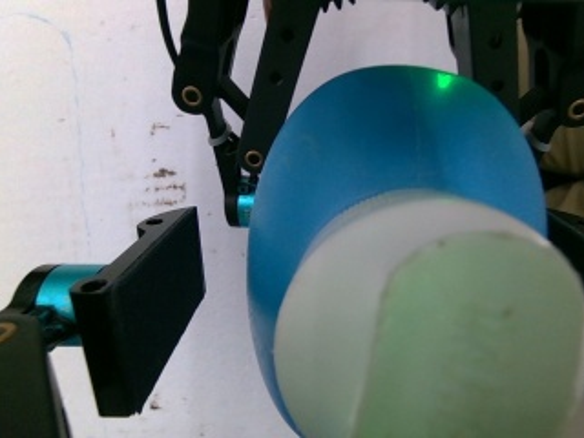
| the point at <583, 203> distance to camera | 15.9 inches |
| distance from camera to the point at <2, 20> | 12.0 inches |
| the point at <8, 77> distance to camera | 12.1 inches |
| the point at <338, 26>/the point at <542, 31> closer to camera | the point at <542, 31> |
| the point at <0, 216> distance to camera | 12.5 inches |
